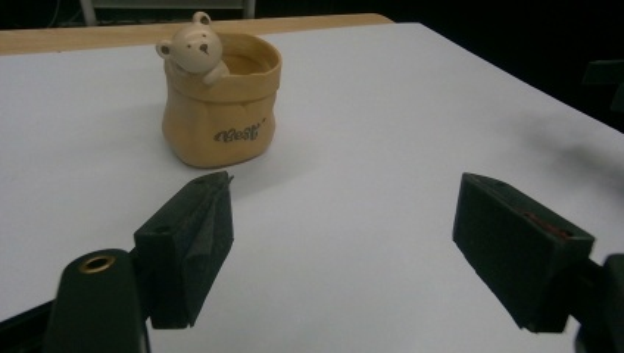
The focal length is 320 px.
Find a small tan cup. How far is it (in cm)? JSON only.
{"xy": [220, 118], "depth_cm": 21.4}
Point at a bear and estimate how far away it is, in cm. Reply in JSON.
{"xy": [193, 49], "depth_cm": 17.5}
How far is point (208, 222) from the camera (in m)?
0.080
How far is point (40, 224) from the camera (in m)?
0.184
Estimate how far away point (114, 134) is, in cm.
24.9
